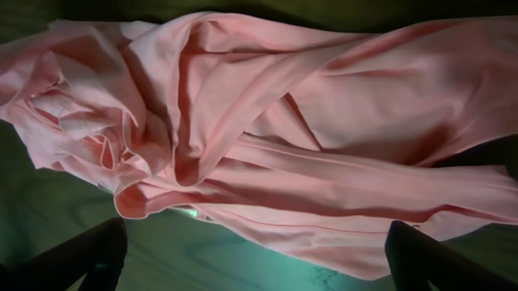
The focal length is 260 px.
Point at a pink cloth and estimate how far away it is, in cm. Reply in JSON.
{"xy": [269, 124], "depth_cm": 20.5}
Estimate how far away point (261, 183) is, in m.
0.216
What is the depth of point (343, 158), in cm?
18.5
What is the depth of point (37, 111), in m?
0.225
